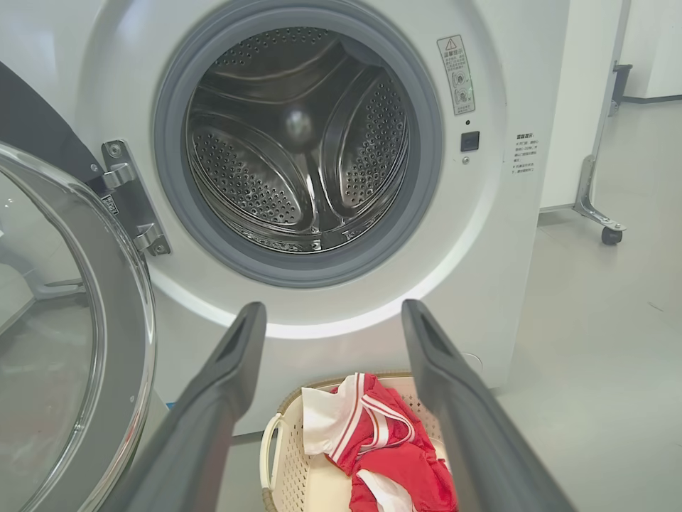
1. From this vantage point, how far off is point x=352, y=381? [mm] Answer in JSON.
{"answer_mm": 512}
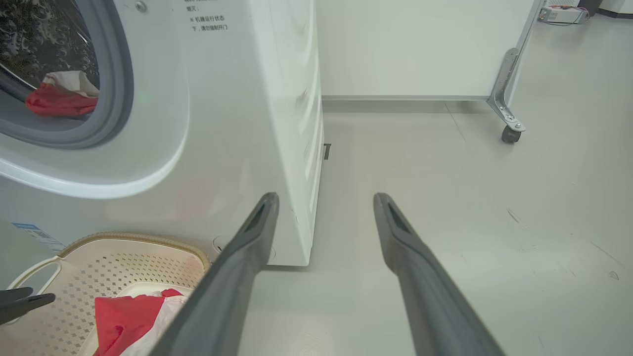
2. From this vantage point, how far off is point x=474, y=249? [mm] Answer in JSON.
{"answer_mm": 486}
